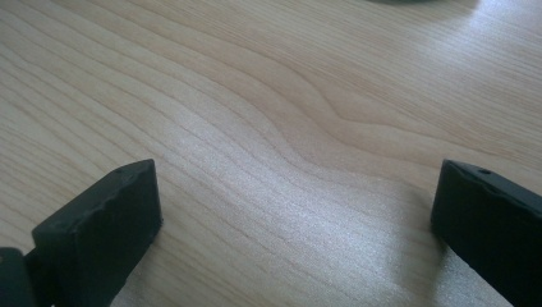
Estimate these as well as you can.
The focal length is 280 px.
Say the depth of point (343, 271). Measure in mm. 89 mm
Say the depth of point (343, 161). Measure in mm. 106 mm
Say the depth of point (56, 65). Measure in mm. 128 mm
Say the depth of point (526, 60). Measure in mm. 129 mm
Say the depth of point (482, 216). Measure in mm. 67 mm
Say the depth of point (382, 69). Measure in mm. 127 mm
